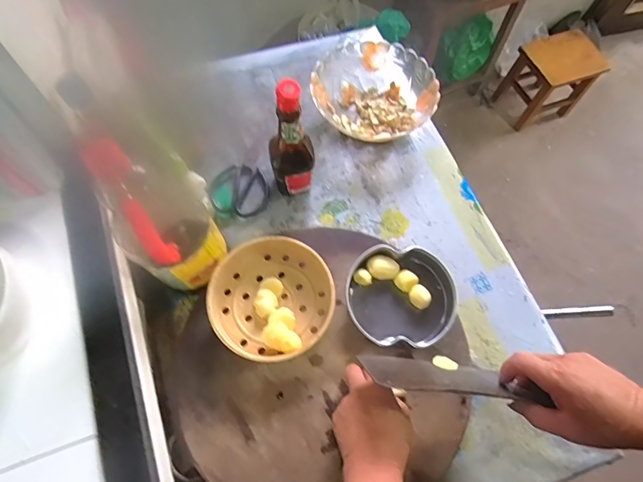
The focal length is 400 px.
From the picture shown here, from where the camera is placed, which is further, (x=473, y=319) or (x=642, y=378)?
(x=642, y=378)

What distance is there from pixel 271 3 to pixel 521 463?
1.389m

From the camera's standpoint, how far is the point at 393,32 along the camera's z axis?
118.3 centimetres

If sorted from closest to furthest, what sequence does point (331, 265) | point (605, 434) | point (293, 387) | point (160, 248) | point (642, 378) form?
point (605, 434) → point (160, 248) → point (293, 387) → point (331, 265) → point (642, 378)

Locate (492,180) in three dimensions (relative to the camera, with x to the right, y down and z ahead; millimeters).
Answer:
(667, -235, 1543)

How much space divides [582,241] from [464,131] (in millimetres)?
705

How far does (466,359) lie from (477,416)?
85 millimetres

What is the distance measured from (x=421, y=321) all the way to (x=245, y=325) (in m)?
0.240

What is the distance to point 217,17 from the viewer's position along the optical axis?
4.149ft

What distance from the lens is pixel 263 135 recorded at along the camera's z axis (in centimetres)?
71.7

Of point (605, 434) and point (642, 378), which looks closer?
point (605, 434)

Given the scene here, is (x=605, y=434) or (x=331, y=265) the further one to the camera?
(x=331, y=265)

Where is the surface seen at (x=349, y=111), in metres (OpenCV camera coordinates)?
(0.053, -0.244, 0.744)

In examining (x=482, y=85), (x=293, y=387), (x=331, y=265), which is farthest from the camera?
(x=482, y=85)

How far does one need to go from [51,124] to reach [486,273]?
0.613 meters

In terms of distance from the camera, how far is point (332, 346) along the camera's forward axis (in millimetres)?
526

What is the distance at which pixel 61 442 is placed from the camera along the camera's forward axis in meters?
0.380

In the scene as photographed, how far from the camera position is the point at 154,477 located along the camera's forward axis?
14.56 inches

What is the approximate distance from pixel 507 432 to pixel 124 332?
0.497 m

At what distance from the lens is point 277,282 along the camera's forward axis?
0.540 meters

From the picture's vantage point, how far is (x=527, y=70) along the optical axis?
5.208ft

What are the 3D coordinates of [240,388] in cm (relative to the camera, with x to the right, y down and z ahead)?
(-10.2, 18.6, 50.0)

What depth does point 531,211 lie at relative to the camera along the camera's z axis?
1.557 metres
